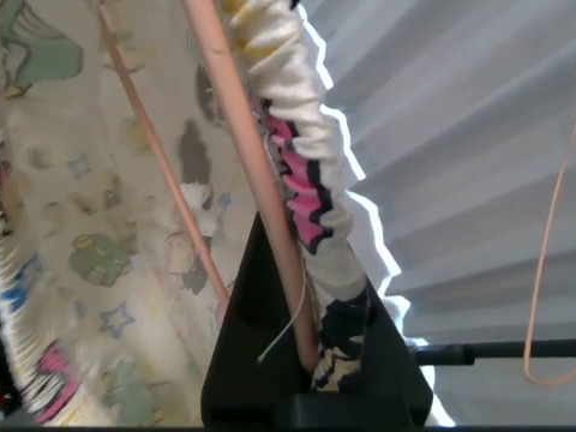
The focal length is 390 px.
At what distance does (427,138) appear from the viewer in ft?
4.68

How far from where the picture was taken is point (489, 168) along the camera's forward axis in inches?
50.01

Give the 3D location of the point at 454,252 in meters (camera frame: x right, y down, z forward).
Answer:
(0.584, 0.130, 1.416)

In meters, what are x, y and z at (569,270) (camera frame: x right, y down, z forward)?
(0.749, 0.146, 1.086)

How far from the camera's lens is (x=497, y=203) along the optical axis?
126.0 cm

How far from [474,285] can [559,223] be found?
317 millimetres

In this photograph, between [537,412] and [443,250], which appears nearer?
[537,412]

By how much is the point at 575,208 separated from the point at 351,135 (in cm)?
84.9

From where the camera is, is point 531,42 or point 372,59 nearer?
point 531,42

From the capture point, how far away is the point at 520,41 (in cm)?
113.7

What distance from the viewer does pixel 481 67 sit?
1.24 meters

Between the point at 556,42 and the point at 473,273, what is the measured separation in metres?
0.69

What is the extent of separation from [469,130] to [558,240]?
413 mm

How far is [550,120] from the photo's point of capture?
110.5 cm

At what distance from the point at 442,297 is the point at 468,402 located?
38.9 cm

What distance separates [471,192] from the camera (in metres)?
1.33

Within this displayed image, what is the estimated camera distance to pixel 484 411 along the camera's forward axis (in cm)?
136.7

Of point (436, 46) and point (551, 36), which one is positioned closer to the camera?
point (551, 36)

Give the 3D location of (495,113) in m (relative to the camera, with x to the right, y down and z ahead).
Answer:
(0.621, -0.309, 1.212)

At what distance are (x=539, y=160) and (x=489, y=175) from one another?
154mm

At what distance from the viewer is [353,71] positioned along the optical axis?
1.62 meters
